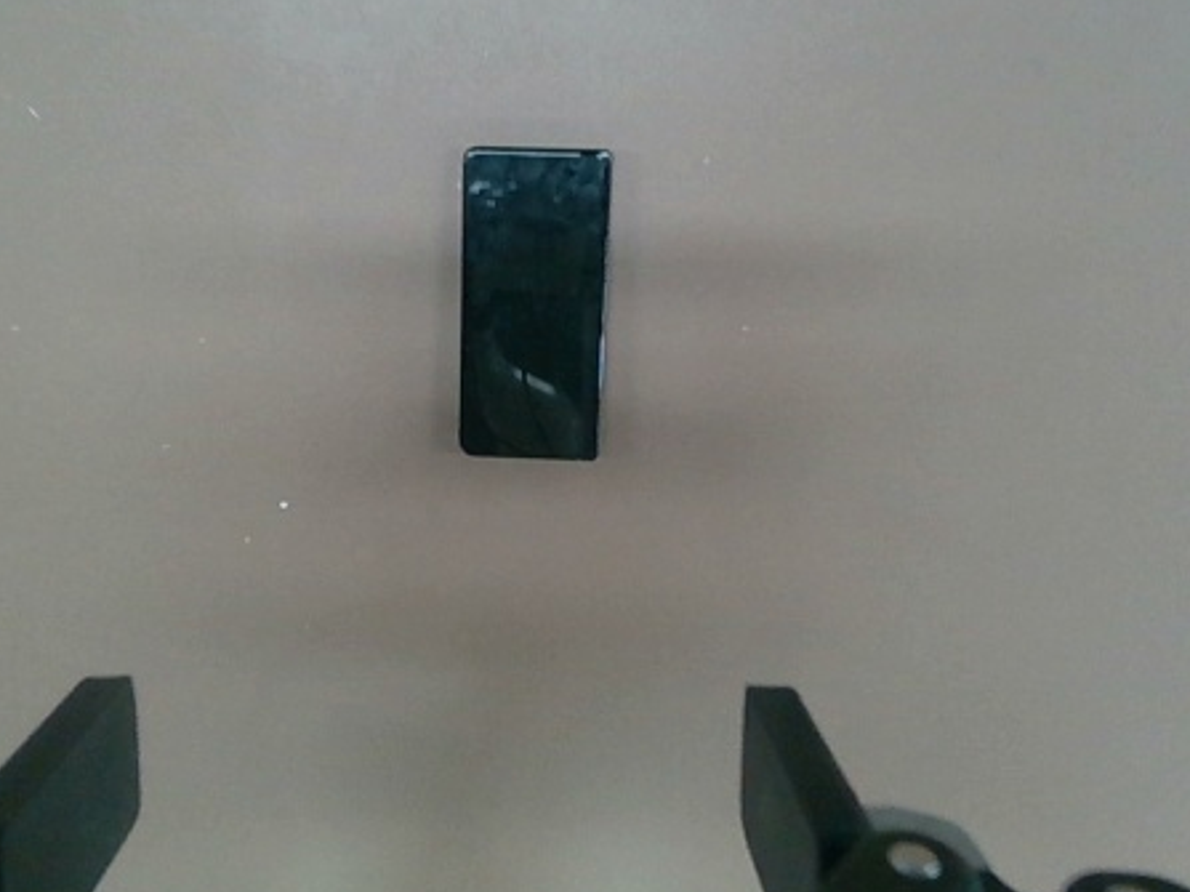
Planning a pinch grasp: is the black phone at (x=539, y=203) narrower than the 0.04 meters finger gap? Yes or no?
No
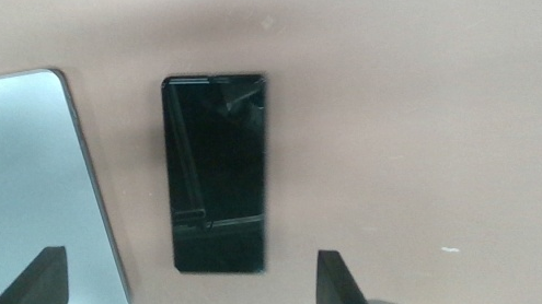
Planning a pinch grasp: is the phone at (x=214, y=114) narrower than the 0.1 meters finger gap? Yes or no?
Yes
